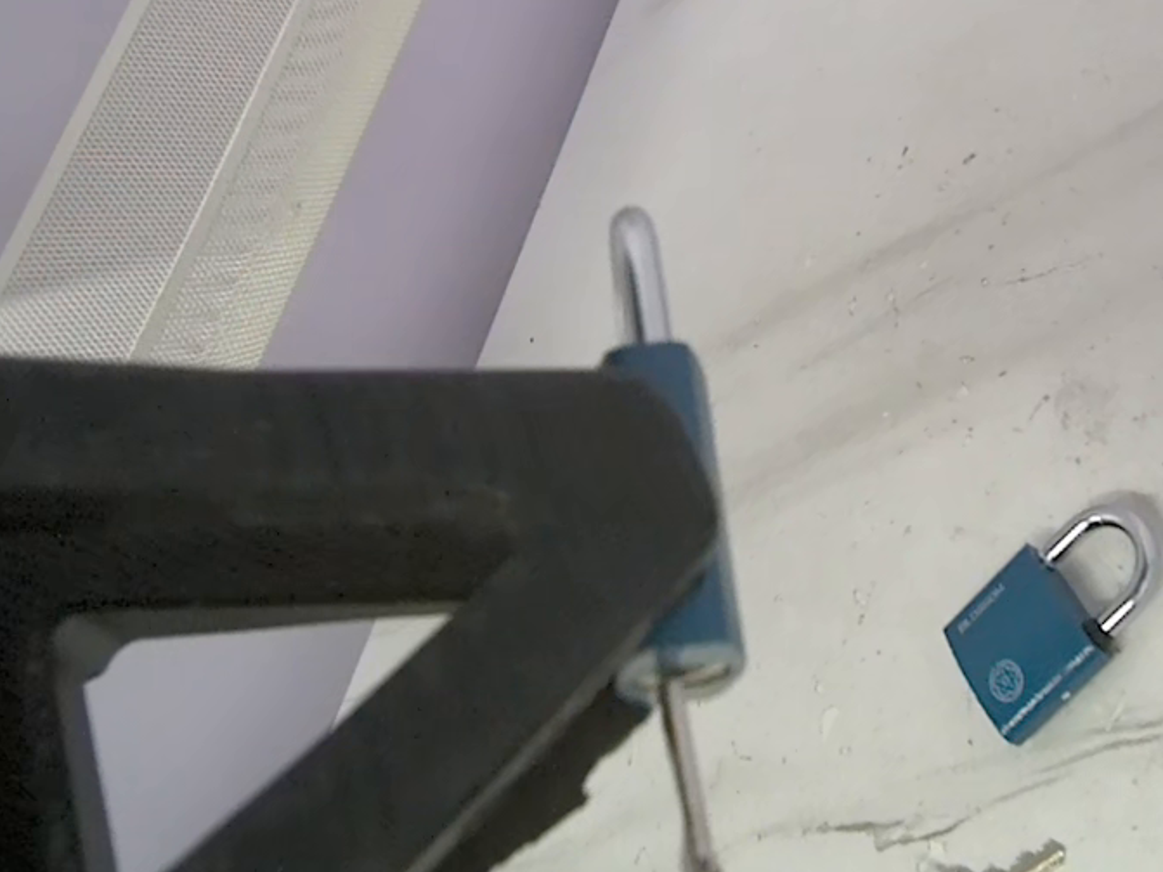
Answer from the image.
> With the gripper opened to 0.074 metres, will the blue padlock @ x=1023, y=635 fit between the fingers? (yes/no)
yes
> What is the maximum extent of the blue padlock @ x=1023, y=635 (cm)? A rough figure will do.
6 centimetres
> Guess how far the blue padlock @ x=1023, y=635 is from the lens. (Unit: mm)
312 millimetres
